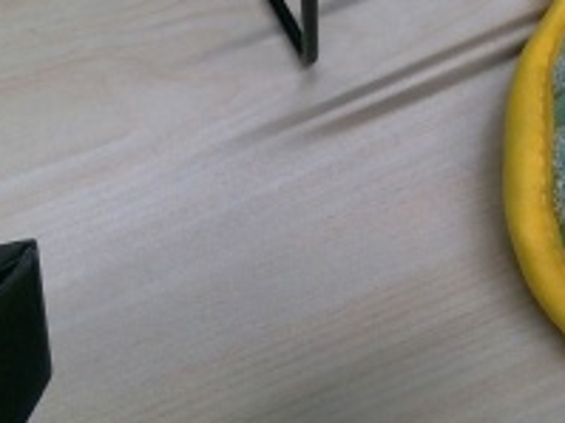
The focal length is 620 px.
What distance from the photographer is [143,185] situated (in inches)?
6.53

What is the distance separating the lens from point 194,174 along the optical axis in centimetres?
16.6

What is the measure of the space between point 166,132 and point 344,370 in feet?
0.26

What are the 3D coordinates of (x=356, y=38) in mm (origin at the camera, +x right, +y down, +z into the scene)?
(21, -50, 179)

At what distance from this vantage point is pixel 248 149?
16.8cm

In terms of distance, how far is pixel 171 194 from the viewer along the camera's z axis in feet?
0.54

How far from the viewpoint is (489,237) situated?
0.513 ft

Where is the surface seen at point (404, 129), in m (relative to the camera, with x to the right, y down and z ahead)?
(0.033, -0.022, 0.168)

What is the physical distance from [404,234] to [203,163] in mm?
57

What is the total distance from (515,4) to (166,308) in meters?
0.13

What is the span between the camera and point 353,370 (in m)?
0.15

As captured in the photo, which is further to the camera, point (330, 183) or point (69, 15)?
point (69, 15)

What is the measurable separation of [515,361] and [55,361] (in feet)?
0.37

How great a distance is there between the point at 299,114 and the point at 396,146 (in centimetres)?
2.8

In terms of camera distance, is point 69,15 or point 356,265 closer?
point 356,265

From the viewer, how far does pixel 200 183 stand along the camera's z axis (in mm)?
165

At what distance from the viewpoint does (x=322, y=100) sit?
17.2cm

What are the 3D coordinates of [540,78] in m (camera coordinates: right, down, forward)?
(0.064, -0.033, 0.151)

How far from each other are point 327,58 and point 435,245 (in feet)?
0.20

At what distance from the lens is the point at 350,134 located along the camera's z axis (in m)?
0.17
